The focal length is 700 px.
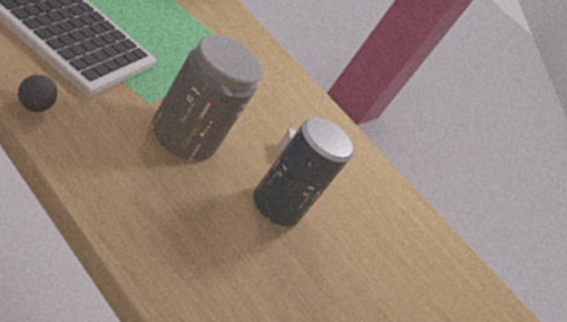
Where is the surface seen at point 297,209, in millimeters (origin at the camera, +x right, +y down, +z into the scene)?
(16, 54, 794)

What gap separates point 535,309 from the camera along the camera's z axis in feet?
8.408

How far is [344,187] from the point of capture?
93.5 cm

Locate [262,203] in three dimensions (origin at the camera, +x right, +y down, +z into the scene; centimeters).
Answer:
(-2.5, 4.8, 80.3)

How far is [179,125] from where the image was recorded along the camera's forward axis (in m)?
0.776

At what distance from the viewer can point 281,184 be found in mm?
779

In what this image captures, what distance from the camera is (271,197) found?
79.2cm

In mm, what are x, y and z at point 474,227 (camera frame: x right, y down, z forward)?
(741, 259, 2735)

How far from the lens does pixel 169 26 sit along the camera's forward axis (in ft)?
3.242

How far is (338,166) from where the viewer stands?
0.756 m

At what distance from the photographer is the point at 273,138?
929 millimetres

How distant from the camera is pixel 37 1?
845 millimetres

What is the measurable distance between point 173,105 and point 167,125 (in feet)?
0.089
